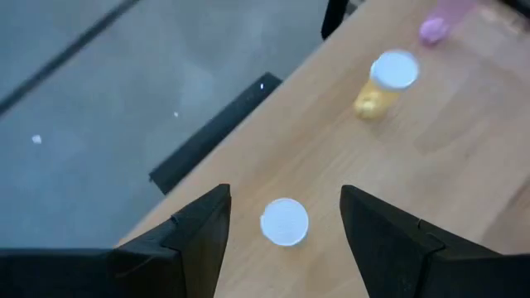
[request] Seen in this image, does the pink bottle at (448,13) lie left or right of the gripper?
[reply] right
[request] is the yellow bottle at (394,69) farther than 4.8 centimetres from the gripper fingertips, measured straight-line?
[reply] yes
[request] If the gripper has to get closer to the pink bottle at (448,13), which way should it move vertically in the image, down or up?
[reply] up
